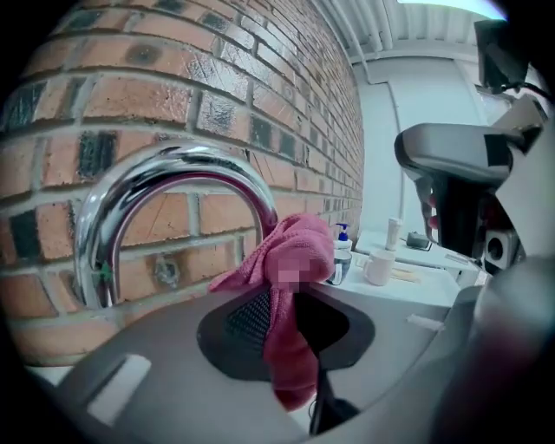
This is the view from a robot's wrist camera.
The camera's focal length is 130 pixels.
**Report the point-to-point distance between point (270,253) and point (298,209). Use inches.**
8 inches

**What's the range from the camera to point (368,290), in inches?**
12 inches

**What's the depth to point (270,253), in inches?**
4 inches

